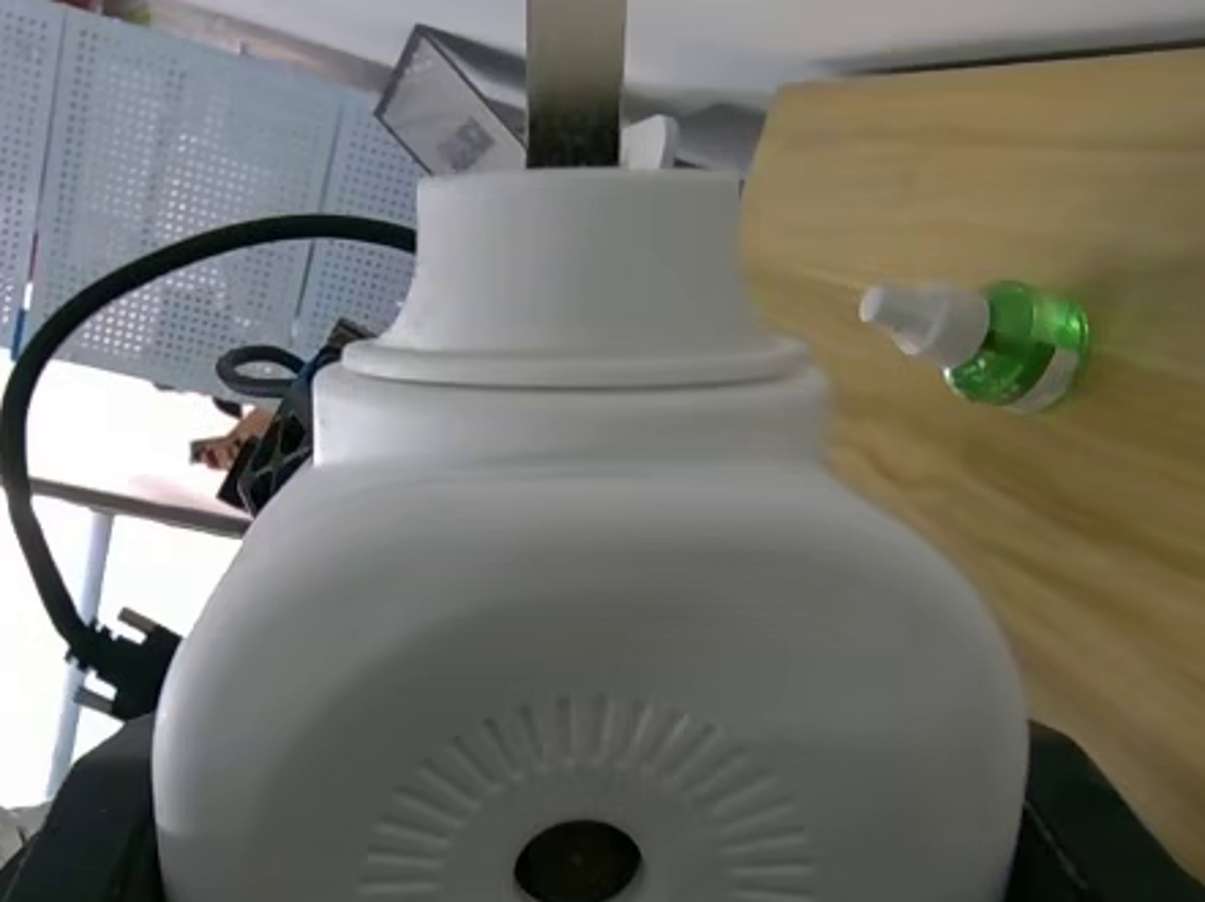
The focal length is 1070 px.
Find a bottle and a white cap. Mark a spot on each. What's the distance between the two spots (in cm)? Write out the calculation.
Bottle: at (1010, 344), depth ≈ 39.3 cm
White cap: at (931, 320), depth ≈ 38.6 cm
Gap across the image ≈ 3.4 cm
Depth gap = 39.3 - 38.6 = 0.7 cm
Distance = √(gap across the image² + depth gap²) = √(3.4² + 0.7²) = 3.5 cm
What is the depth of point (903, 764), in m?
0.066
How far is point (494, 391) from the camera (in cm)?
6.6
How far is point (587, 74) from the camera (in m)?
0.073
